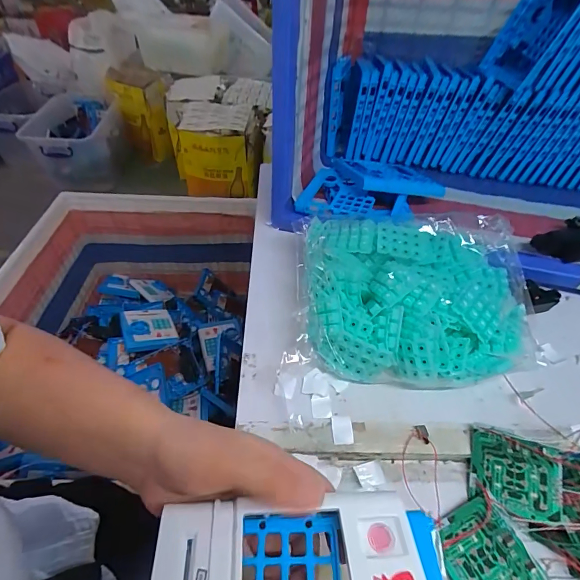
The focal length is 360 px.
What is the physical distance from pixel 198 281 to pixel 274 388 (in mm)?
1005

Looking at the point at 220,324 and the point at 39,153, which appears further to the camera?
the point at 39,153

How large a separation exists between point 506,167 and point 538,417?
1.667 feet

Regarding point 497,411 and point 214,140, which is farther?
point 214,140

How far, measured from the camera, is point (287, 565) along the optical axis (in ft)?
0.683

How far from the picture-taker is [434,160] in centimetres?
72.6

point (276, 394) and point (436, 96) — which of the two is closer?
point (276, 394)

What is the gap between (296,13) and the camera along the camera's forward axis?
453 mm

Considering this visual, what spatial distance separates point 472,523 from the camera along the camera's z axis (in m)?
0.320

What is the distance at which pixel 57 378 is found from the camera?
0.279m

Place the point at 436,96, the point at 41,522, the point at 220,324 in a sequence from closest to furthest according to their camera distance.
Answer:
the point at 41,522 < the point at 436,96 < the point at 220,324

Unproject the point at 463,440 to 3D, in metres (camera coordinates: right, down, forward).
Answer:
(0.178, 0.154, 0.370)

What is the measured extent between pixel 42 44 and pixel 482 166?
248.5 cm

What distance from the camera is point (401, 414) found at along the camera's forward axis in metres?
0.388

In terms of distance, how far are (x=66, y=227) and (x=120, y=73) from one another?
1129 millimetres

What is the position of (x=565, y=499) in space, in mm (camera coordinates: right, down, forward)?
(242, 184, 318)

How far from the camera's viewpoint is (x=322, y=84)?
2.021ft

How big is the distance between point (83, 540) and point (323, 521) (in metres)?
0.260

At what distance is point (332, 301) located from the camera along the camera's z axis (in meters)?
0.405

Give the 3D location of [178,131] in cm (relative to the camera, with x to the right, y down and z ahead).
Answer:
(-45.5, -64.3, 147.4)

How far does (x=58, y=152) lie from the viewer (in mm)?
1639

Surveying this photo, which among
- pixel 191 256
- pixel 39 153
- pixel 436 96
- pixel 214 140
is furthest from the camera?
pixel 39 153

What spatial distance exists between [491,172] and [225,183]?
3.864 feet
